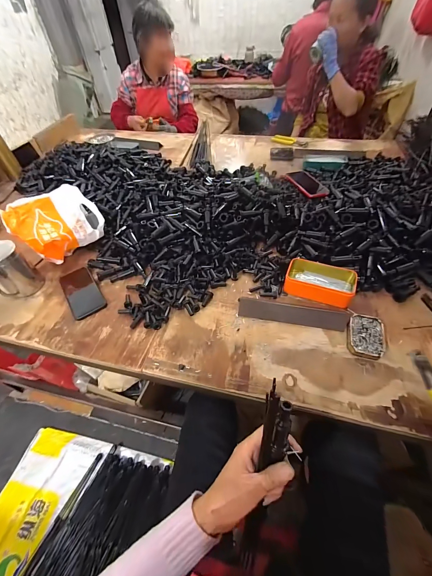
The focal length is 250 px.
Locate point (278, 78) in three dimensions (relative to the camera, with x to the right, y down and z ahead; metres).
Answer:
(0.366, -1.233, 1.492)

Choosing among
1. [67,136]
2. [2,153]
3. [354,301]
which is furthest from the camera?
[67,136]

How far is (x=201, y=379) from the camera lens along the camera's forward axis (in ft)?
1.551

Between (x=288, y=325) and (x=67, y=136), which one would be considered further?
(x=67, y=136)

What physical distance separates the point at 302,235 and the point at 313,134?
0.968 m

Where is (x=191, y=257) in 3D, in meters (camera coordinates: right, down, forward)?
(-0.061, -0.078, 0.642)

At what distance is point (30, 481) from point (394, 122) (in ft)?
7.942

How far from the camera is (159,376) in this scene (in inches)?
19.04

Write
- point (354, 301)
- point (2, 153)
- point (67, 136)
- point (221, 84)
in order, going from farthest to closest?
1. point (221, 84)
2. point (67, 136)
3. point (2, 153)
4. point (354, 301)

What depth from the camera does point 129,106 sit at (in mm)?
1398

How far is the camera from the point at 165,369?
49.0cm

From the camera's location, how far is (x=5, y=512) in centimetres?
89.6

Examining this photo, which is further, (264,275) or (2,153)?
(2,153)

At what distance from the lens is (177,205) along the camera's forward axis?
2.405 feet

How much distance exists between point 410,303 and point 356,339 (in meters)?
0.173

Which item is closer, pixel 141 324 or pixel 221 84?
pixel 141 324

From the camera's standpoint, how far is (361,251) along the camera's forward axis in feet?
1.946

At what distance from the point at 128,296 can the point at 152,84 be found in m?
1.335

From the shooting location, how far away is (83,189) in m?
0.859

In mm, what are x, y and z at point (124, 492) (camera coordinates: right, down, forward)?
(-321, 722, 893)

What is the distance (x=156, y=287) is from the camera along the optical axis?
61.0 centimetres

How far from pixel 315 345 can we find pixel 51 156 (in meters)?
1.131

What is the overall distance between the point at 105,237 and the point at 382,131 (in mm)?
1713
